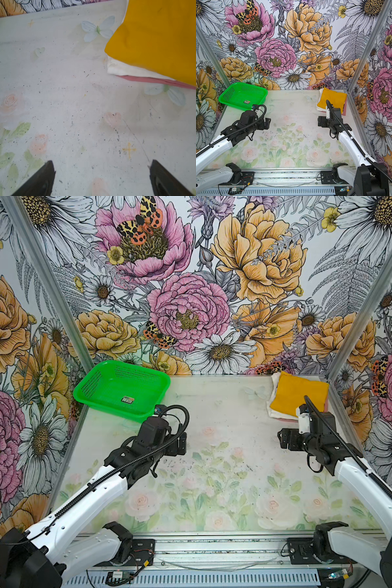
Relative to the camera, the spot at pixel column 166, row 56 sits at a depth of 18.8 cm.
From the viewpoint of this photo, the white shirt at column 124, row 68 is 24.1 cm away.
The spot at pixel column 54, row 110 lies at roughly 27.2 cm from the camera.
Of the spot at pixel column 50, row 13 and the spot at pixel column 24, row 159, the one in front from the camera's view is the spot at pixel column 24, row 159.
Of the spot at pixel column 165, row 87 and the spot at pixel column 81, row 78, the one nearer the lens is the spot at pixel column 165, row 87.
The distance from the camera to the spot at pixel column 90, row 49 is 31.5 cm.
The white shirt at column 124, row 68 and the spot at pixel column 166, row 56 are 8.0 cm apart.
